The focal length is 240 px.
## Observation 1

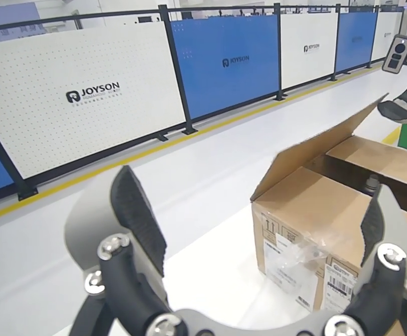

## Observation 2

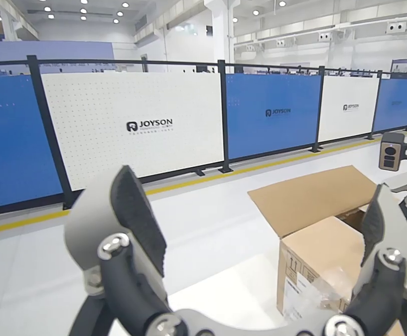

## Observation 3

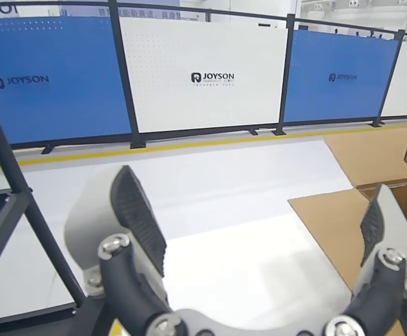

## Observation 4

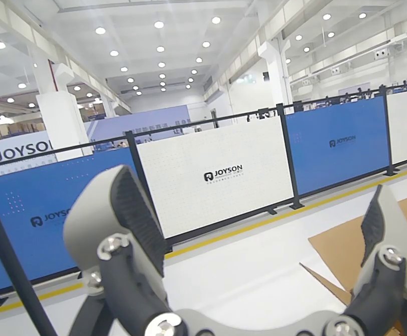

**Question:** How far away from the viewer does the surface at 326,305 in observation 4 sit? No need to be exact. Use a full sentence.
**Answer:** From where the picture was taken, the surface at 326,305 in observation 4 is about 1.2 m away.

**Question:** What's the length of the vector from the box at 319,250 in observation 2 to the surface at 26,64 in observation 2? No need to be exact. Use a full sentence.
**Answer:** Taking depth into account, the box at 319,250 in observation 2 and the surface at 26,64 in observation 2 are 2.3 m apart.

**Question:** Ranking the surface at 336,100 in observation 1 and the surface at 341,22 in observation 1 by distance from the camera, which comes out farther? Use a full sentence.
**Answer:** Of the surface at 336,100 in observation 1 and the surface at 341,22 in observation 1, the more distant from the viewpoint is the surface at 341,22 in observation 1.

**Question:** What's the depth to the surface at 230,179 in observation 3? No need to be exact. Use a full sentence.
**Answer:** The depth at the surface at 230,179 in observation 3 is 1.8 m.

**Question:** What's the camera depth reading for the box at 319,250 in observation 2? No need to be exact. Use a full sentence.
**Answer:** The distance between the lens and the box at 319,250 in observation 2 is 0.3 m.

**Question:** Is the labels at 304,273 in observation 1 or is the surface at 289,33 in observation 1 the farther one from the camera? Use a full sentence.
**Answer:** Checking the labels at 304,273 in observation 1 against the surface at 289,33 in observation 1, the farther from the camera turns out to be the surface at 289,33 in observation 1.

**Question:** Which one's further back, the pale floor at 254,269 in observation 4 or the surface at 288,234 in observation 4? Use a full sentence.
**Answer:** Seen from the camera, of the pale floor at 254,269 in observation 4 and the surface at 288,234 in observation 4 the further one is the surface at 288,234 in observation 4.

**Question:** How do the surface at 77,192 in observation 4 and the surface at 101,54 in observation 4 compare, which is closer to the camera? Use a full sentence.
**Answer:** Comparing how far the surface at 77,192 in observation 4 and the surface at 101,54 in observation 4 are from the camera, the nearer is the surface at 77,192 in observation 4.

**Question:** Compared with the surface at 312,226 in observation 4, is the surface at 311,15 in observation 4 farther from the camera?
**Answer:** yes

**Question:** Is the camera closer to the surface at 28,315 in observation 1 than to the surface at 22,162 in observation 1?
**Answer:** yes

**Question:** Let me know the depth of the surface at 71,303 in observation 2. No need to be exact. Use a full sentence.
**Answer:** The depth of the surface at 71,303 in observation 2 is 1.3 m.

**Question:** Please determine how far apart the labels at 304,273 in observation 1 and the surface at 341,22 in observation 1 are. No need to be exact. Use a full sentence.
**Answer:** Measured in 3D, the distance from the labels at 304,273 in observation 1 to the surface at 341,22 in observation 1 is 4.4 m.

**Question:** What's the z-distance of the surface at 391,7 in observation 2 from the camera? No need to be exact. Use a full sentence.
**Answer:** The surface at 391,7 in observation 2 sits 6.3 m from the camera.

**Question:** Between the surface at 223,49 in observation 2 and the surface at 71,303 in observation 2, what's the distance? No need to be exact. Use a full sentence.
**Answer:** The distance of the surface at 223,49 in observation 2 from the surface at 71,303 in observation 2 is about 9.5 m.

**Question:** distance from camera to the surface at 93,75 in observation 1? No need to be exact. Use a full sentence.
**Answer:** Along the camera's viewing axis, the surface at 93,75 in observation 1 is 2.1 m out.

